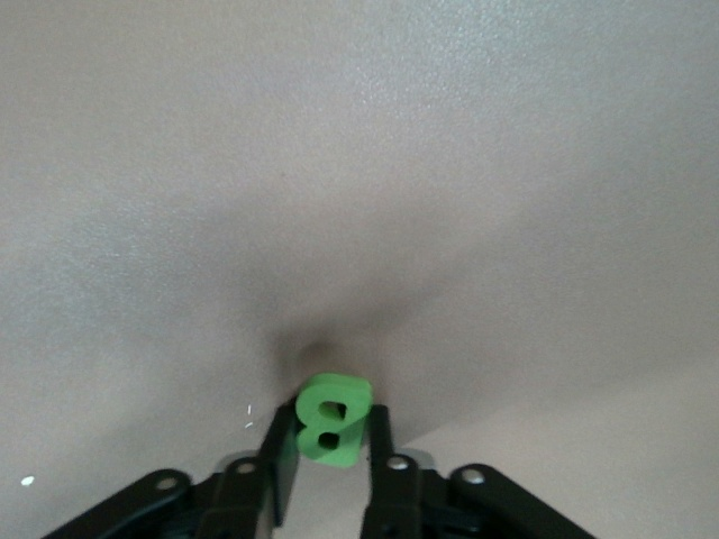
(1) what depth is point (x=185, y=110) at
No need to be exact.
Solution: About 0.13 meters
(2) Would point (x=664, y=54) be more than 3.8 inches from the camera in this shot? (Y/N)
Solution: Y
